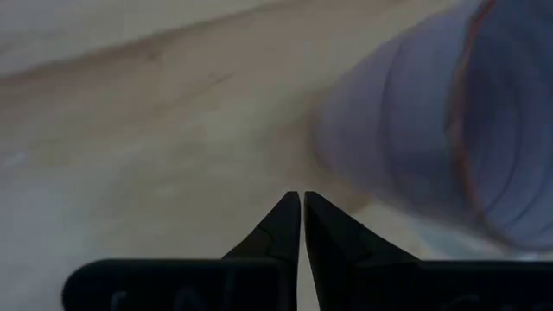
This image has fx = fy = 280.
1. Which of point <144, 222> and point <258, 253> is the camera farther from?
point <144, 222>
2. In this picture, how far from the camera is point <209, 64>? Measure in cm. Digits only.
15
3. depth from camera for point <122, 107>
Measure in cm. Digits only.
14
